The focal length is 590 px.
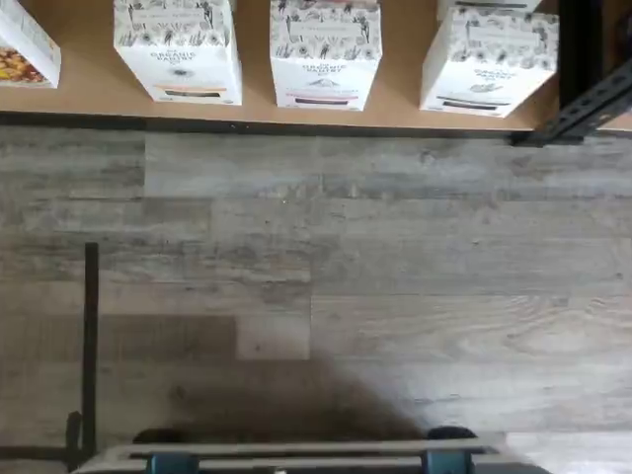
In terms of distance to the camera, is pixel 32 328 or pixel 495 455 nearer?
pixel 495 455

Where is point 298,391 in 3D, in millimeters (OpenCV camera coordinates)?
(-38, 208, 861)

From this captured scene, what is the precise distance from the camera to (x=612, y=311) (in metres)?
0.891

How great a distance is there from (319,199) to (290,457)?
1.374 feet

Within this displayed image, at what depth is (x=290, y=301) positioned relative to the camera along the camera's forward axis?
873 millimetres

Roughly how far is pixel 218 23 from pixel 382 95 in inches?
10.84

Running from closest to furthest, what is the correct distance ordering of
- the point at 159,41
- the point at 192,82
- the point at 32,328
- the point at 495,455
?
1. the point at 495,455
2. the point at 159,41
3. the point at 192,82
4. the point at 32,328

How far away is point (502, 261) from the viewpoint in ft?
2.926

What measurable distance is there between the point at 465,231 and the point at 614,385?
31.3 centimetres

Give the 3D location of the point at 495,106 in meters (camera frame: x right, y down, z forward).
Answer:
(0.225, -0.186, 0.788)

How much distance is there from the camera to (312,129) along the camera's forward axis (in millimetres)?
872

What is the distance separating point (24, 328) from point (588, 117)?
0.825 meters

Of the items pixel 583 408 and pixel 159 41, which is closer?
pixel 159 41

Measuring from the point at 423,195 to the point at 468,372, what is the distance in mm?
270

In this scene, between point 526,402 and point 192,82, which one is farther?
point 526,402

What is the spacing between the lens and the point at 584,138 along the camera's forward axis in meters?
0.900

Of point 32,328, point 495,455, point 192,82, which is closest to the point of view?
point 495,455

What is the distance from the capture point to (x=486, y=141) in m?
0.907

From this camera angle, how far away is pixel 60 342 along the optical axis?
861mm

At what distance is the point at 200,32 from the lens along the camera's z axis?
644 mm

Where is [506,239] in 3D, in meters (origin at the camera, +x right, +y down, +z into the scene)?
(0.272, -0.013, 0.895)

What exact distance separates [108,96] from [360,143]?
1.194 feet

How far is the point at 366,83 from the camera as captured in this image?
28.51 inches
